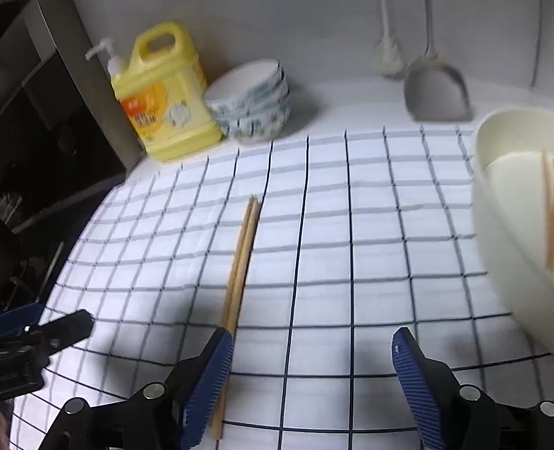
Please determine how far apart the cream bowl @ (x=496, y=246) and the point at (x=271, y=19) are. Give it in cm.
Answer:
41.6 centimetres
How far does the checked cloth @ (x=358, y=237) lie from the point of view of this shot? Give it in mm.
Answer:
253 millimetres
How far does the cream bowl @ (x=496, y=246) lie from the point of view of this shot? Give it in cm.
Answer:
15.5 centimetres
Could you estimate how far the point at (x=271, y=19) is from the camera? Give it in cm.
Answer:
36.0 centimetres
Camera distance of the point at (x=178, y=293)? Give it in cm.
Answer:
26.8 centimetres
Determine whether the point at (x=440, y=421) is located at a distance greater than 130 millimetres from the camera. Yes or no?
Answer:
no
